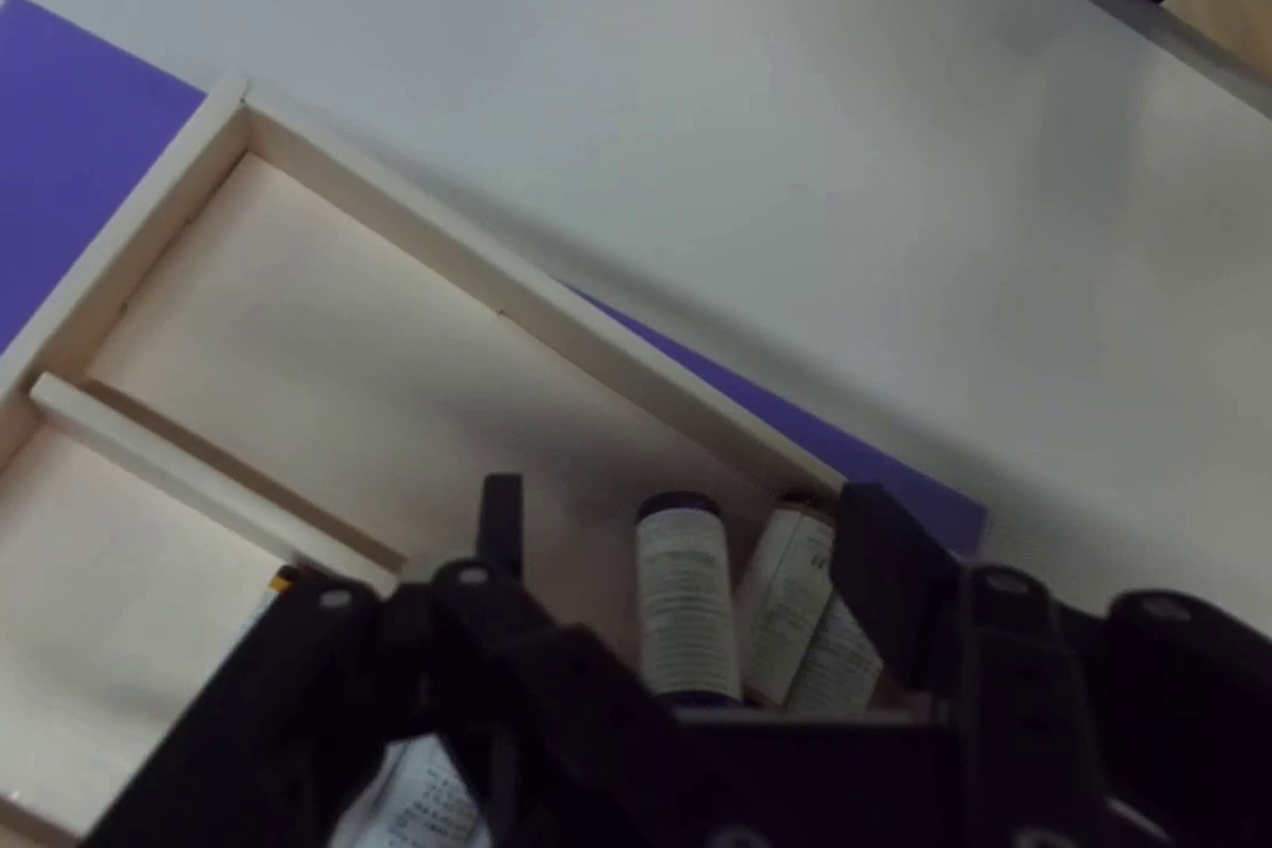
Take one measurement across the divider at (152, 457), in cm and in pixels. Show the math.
Physical span ~ 8.3 cm
Endpoints: (31, 387), (364, 582)
Apparent span = sqrt((364 - 31)**2 + (582 - 387)**2) = 386 px
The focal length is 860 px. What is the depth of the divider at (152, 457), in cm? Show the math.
Distance from the camera = focal length * physical span / apparent span = 860 * 8.3 / 386 = 18.5 cm
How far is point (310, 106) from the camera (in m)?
0.24
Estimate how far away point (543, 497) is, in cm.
24.2
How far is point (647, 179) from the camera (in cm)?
27.4
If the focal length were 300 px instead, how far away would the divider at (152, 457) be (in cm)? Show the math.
Distance from the camera = focal length * physical span / apparent span = 300 * 8.3 / 386 = 6.5 cm
